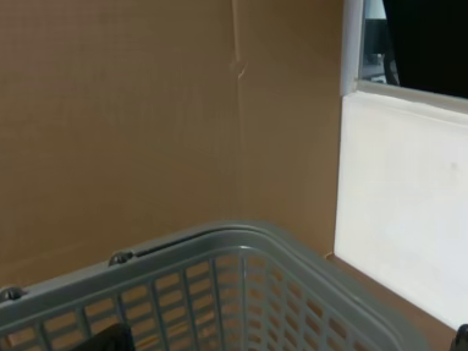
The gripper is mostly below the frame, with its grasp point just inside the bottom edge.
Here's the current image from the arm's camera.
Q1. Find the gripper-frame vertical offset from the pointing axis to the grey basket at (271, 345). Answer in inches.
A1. down: 12.0

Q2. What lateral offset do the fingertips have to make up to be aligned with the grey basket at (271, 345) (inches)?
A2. left: 0.9

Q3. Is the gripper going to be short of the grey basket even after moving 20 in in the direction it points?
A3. No.

